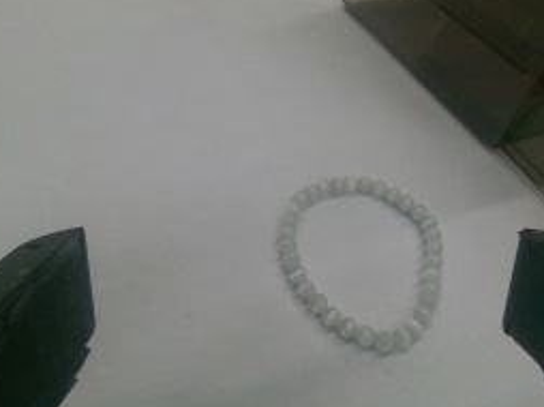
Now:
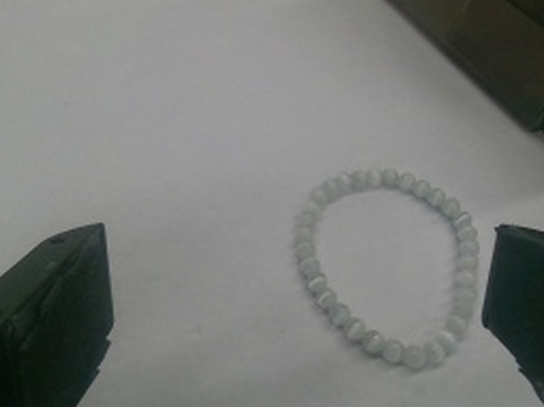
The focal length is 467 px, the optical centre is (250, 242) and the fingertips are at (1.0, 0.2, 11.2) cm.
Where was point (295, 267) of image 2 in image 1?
[277, 262]
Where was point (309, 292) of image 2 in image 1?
[290, 284]
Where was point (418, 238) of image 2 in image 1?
[389, 239]
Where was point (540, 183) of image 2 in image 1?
[499, 193]
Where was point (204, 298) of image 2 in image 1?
[193, 288]
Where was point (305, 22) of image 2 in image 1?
[289, 44]
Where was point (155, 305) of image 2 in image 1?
[145, 295]
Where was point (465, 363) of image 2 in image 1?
[429, 348]
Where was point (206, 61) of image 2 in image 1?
[196, 75]
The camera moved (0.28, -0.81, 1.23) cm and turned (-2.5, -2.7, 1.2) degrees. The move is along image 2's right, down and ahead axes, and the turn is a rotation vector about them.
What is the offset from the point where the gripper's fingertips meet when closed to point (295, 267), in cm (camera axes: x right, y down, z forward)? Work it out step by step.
Match in image 1: (277, 262)
Lens distortion: small
Corrected for the turn = (277, 262) rotated by (2.5, 2.7, -1.2) degrees = (299, 241)
Disparity in y = 241 - 267 = -26 px
Pixels from centre = 241 - 242 = -1 px
Depth = (focal length · move down - pixels from centre · move ahead) / disparity = (467 · (-0.81) - (-1) · 1.23) / (-26) = (-378.27 - (-1.23)) / (-26) = -377.04 / (-26) = 14.5 cm
Right of the camera = (x - centre x) · depth / focal length = (295 - 250) · 14.5 / 467 = 1.4 cm
Down from the camera = (y - centre y) · depth / focal length = (267 - 242) · 14.5 / 467 = 0.8 cm
From the fingertips = (right, down, depth) - fingertips = (1.4, 0.8, 14.5) - (1.0, 0.2, 11.2) = (0.4, 0.6, 3.3) cm
Between the fingers? no
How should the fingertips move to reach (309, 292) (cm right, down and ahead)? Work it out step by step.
Match in image 1: (290, 284)
Lens distortion: small
Corrected for the turn = (290, 284) rotated by (2.5, 2.7, -1.2) degrees = (313, 263)
Disparity in y = 263 - 292 = -29 px
Pixels from centre = 263 - 242 = 21 px
Depth = (focal length · move down - pixels from centre · move ahead) / disparity = (467 · (-0.81) - 21 · 1.23) / (-29) = (-378.27 - 25.83) / (-29) = -404.1 / (-29) = 13.9 cm
Right of the camera = (x - centre x) · depth / focal length = (309 - 250) · 13.9 / 467 = 1.8 cm
Down from the camera = (y - centre y) · depth / focal length = (292 - 242) · 13.9 / 467 = 1.5 cm
From the fingertips = (right, down, depth) - fingertips = (1.8, 1.5, 13.9) - (1.0, 0.2, 11.2) = (0.8, 1.3, 2.7) cm
Between the fingers? no
